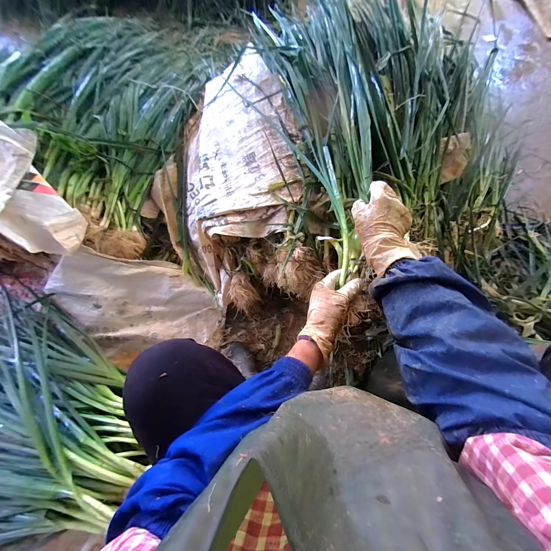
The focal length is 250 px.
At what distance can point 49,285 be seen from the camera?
70.2 cm

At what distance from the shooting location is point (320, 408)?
0.23m

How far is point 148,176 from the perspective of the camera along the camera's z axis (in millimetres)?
730

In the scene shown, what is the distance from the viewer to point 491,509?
16.0cm

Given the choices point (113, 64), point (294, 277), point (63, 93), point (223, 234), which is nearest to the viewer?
point (294, 277)

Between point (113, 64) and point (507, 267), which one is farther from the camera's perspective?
point (113, 64)

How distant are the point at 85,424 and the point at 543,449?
73.7 cm

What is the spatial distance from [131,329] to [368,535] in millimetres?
729

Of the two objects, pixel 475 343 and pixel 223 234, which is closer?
pixel 475 343

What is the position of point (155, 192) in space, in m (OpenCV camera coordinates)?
(-0.344, -0.240, 0.716)

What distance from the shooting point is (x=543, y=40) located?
3.572 feet

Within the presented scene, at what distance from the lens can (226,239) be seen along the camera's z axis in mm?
580

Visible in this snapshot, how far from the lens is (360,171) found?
0.44m

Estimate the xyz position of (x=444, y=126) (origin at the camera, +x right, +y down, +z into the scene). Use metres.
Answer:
(0.407, -0.360, 0.599)

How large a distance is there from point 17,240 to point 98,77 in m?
0.54

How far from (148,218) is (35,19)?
1472mm

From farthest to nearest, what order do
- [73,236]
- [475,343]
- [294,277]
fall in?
[73,236] → [294,277] → [475,343]

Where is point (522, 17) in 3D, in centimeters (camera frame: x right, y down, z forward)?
(111.2, -116.4, 112.4)

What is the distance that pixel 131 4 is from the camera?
1.18 m

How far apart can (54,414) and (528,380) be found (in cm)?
80.6

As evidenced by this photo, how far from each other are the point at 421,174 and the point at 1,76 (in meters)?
1.14

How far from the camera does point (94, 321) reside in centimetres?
69.5

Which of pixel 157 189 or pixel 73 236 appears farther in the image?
pixel 157 189
